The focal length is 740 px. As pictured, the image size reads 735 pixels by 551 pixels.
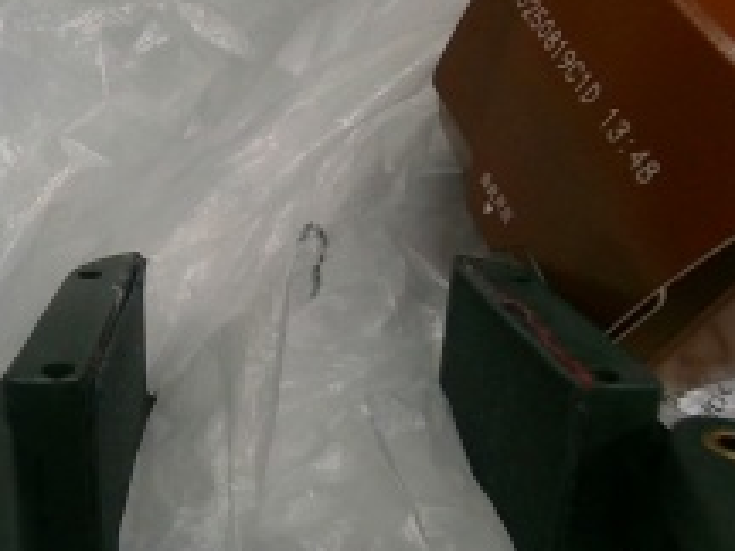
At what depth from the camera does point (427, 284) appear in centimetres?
11.1

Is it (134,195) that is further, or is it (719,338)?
(134,195)

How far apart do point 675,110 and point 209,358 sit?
6.2 centimetres

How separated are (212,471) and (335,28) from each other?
0.09 meters

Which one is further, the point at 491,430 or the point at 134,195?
the point at 134,195

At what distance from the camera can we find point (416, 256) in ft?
0.37

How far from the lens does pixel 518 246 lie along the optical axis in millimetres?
99

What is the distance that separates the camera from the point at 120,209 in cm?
11.2

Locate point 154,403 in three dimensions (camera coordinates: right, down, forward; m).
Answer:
(-0.029, 0.017, 0.096)

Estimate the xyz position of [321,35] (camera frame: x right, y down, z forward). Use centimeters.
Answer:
(-0.9, -4.6, 14.2)

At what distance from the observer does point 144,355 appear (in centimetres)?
8.5

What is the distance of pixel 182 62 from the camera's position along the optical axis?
5.36 inches

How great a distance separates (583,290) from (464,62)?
3.6 centimetres

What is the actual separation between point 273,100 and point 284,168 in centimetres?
1.8

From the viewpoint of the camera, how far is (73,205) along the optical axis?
0.11 m

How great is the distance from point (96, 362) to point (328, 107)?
0.245ft

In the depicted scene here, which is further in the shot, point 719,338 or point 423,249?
point 423,249

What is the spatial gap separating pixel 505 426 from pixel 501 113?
4.0 cm

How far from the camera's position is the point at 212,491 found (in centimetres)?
9.1

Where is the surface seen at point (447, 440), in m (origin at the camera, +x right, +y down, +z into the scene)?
(0.010, 0.021, 0.100)

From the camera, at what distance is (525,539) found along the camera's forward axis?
3.03 inches
